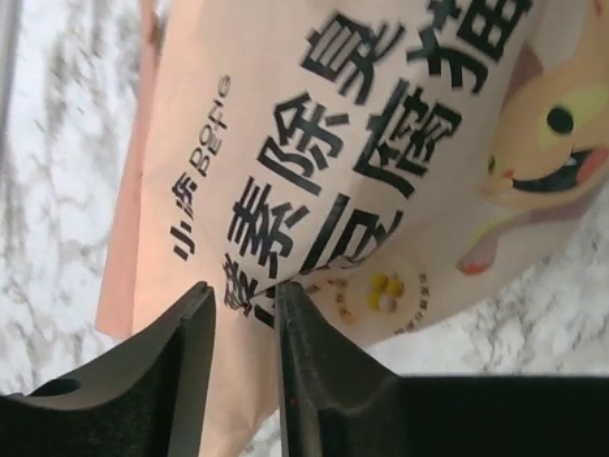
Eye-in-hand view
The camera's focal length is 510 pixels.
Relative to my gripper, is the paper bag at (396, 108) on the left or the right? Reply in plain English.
Horizontally, the paper bag at (396, 108) is offset from the gripper to the right.
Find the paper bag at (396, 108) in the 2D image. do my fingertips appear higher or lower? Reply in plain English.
The fingertips are lower in the 2D image.
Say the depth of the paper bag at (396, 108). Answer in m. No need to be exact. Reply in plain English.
The paper bag at (396, 108) appears at a camera distance of 0.12 meters.
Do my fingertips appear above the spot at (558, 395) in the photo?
Yes.
